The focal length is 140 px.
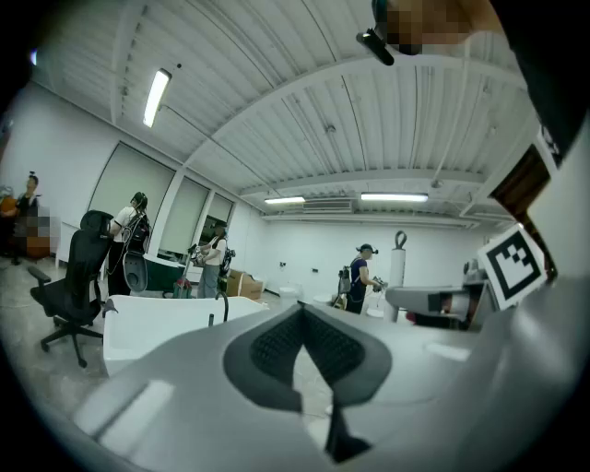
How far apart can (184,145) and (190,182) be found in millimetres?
1007

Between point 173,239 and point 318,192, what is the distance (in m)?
3.562

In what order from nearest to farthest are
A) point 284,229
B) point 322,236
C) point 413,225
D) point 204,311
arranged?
1. point 204,311
2. point 413,225
3. point 322,236
4. point 284,229

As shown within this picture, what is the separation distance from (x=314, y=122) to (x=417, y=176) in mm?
1672

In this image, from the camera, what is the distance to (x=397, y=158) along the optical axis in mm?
1621

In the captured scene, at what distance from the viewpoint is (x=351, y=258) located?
10.880 feet

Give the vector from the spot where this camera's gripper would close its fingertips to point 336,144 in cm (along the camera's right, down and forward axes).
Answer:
(53.0, -134.8, 161.4)

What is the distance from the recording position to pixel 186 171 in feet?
8.340

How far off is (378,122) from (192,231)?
4.147m

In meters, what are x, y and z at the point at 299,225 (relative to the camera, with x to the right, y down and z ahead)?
(0.010, -0.316, 4.286)

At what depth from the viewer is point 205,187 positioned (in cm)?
307.6

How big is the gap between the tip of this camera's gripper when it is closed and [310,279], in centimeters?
373.3

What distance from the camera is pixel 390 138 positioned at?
137.7 centimetres

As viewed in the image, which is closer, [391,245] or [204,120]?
[204,120]

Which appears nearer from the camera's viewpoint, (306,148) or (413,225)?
(306,148)

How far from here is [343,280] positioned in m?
1.798

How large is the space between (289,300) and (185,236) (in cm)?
299.3

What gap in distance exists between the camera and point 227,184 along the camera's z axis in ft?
10.848

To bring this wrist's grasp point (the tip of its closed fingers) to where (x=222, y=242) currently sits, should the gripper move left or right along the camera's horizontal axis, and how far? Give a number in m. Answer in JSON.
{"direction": "left", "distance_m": 1.214}

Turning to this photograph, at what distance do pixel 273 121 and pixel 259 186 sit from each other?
1.921 metres

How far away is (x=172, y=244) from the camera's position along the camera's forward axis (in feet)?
8.397

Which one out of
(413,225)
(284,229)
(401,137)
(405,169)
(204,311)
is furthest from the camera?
(284,229)

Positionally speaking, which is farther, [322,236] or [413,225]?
[322,236]

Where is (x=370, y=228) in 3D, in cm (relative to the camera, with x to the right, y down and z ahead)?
(180.7, -18.8, 329.6)

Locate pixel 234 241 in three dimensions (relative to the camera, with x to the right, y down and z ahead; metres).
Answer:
(-1.873, 0.189, 3.835)

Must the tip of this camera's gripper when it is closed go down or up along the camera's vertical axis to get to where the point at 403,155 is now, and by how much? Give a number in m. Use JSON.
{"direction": "up", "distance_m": 1.203}

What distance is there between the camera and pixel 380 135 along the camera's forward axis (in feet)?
4.492
